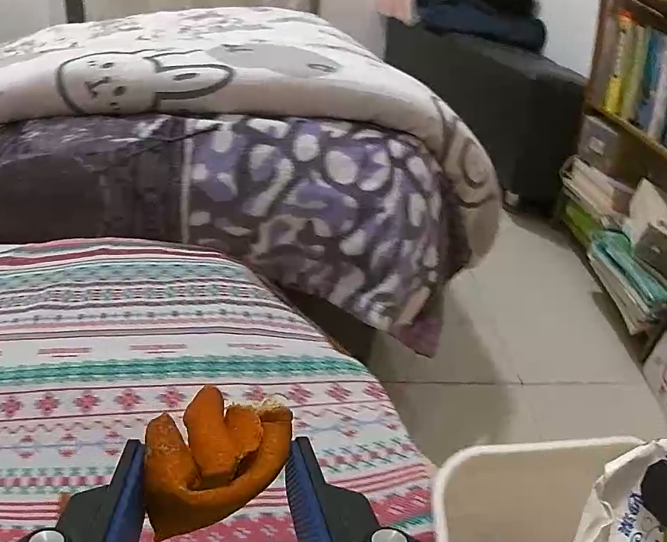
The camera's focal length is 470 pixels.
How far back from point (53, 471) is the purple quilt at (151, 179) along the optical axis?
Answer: about 21.5 centimeters
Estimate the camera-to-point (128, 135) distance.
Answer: about 44.6 centimeters
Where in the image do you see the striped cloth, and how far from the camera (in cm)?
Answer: (1, 369), 26.9 centimeters
